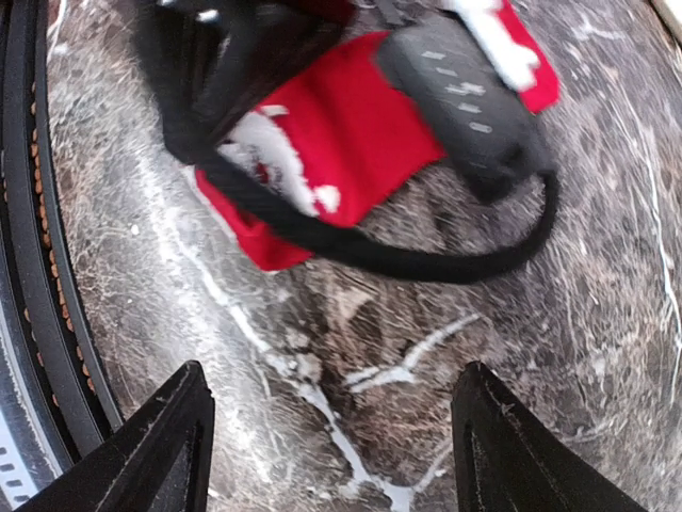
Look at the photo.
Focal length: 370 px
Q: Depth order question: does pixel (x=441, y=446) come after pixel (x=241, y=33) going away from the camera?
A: yep
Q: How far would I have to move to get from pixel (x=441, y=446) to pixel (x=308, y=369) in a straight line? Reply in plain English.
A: The distance separating pixel (x=441, y=446) and pixel (x=308, y=369) is roughly 7.6 cm.
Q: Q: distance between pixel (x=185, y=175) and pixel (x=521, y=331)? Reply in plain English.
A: Measured in 3D, the distance from pixel (x=185, y=175) to pixel (x=521, y=331) is 18.1 cm.
